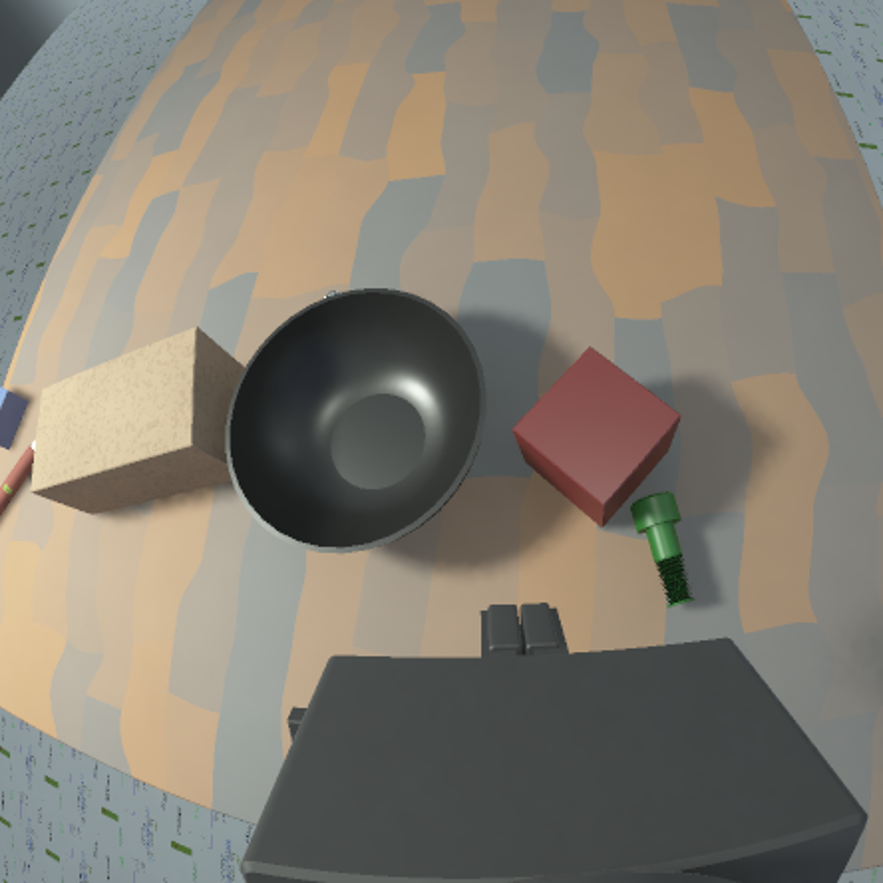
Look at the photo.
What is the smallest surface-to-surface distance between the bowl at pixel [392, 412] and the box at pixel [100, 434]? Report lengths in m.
Approximately 0.016 meters.
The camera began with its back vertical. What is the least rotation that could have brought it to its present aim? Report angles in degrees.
Approximately 66 degrees.
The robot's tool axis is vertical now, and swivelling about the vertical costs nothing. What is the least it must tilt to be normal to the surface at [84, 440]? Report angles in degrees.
Approximately 0 degrees.
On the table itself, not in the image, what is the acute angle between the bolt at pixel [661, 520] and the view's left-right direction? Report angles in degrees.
Approximately 80 degrees.
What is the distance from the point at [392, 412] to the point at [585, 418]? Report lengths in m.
Approximately 0.133 meters.
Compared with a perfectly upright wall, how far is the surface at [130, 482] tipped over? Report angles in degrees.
Approximately 0 degrees.
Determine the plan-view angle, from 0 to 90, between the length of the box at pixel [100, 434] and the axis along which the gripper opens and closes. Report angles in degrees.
Approximately 10 degrees.
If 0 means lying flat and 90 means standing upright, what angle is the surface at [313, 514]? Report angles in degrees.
Approximately 51 degrees.
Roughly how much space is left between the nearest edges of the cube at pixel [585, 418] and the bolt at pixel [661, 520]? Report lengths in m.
Approximately 0.005 meters.
